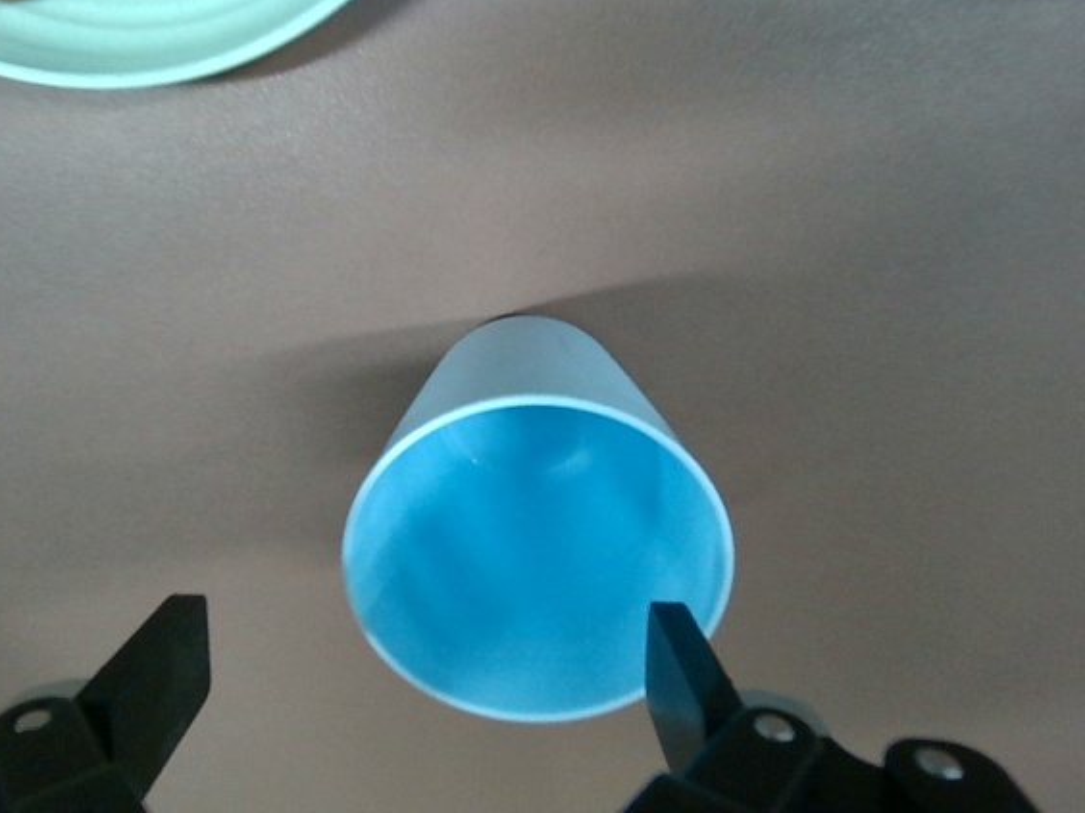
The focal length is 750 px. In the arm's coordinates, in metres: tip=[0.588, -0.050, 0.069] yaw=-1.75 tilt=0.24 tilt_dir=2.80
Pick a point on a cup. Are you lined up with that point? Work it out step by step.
Cup: pixel (531, 506)
Where the gripper would land: (429, 634)
Gap right in the picture ≈ 0.026 m
Gap up in the picture ≈ -0.001 m
Picture right, in the arm's axes = (cos(yaw), sin(yaw)) = (cos(-1.75), sin(-1.75)) = (-0.178, -0.984)
Picture up, in the arm's axes = (-sin(yaw), cos(yaw)) = (0.984, -0.178)
Move = gap right × picture right + gap up × picture up = 0.026 × (-0.178, -0.984) + (-0.001) × (0.984, -0.178) = (-0.006, -0.025) m
Target = tip + move = (0.588, -0.050) + (-0.006, -0.025) = (0.582, -0.075) m
Distance to move = √((-0.006)² + (-0.025)²) = 0.026 m
Lined up (within 0.02 m)? 0.026 ≥ 0.02, so no
